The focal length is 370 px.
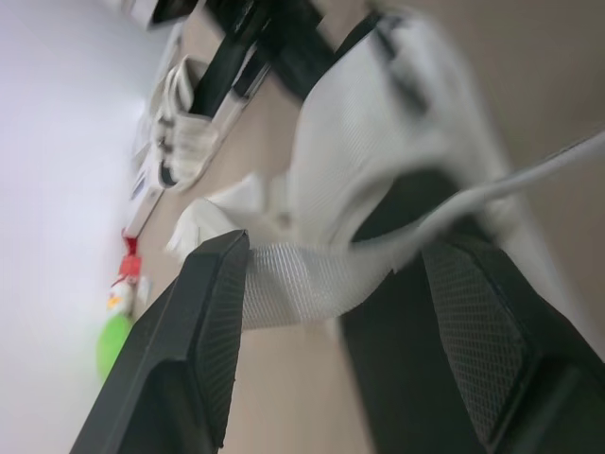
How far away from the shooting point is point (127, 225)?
2.331 feet

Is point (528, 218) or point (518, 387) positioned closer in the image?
point (518, 387)

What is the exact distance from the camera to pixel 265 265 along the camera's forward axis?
0.329ft

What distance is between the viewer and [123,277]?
0.68 metres

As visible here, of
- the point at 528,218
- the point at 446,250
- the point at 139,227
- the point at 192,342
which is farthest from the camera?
the point at 139,227

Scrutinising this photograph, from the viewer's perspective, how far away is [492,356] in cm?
6.6

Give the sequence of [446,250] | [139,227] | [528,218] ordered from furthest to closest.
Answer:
[139,227]
[528,218]
[446,250]

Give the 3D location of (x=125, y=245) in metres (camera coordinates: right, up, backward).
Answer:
(-0.373, -0.040, -0.765)

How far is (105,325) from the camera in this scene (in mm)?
663

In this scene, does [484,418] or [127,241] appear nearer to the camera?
[484,418]

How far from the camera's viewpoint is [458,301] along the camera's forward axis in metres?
0.08

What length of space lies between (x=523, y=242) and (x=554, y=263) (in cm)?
1.1

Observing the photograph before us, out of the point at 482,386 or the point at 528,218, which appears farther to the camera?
the point at 528,218

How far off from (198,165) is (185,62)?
11.9 cm

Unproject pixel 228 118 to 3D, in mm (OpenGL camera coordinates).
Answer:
(-86, 120, -415)

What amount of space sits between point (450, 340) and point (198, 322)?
2.21 inches

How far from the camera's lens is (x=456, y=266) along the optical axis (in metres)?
0.08

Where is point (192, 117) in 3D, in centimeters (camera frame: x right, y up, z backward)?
(-12.5, 12.0, -40.9)

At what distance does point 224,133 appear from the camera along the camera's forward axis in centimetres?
43.2

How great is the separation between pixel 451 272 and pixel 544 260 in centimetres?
6.3

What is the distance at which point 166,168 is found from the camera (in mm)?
479

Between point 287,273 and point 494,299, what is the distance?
0.05 m

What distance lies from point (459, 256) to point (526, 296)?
0.053 ft
